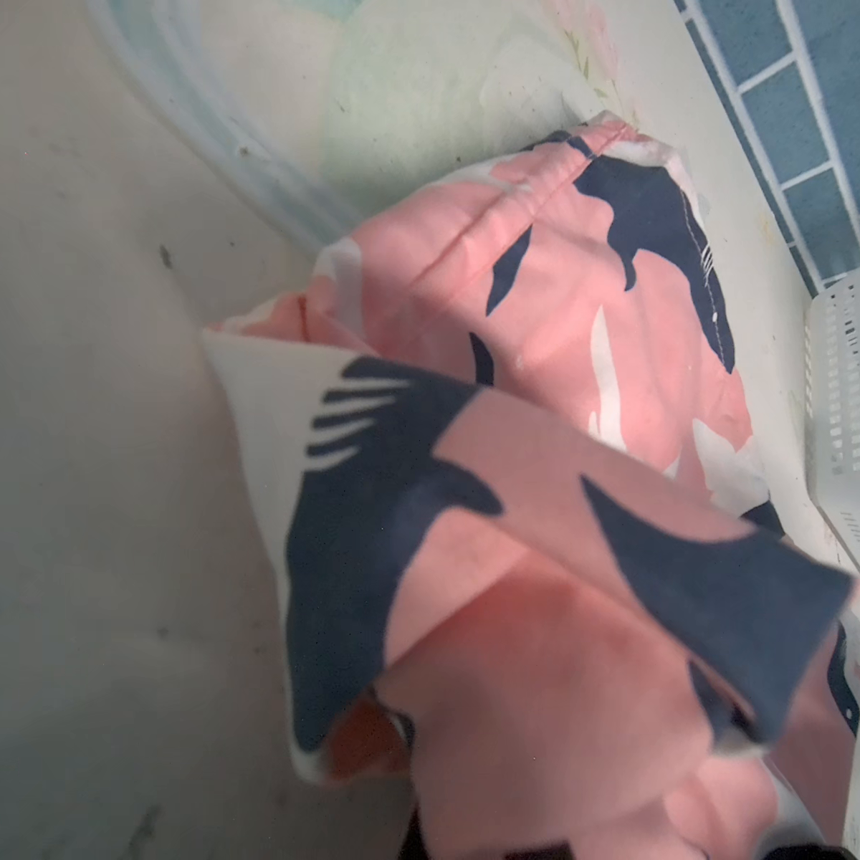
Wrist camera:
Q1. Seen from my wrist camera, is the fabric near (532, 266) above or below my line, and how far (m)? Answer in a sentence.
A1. In the gripper frame, the vertical correction needed to align with the fabric is 0.072 metres up.

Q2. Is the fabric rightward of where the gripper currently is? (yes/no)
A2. Yes

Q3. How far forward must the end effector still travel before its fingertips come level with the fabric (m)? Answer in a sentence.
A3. Projected onto the approach axis, the distance from the fingertips to the fabric comes to 0.067 metres.

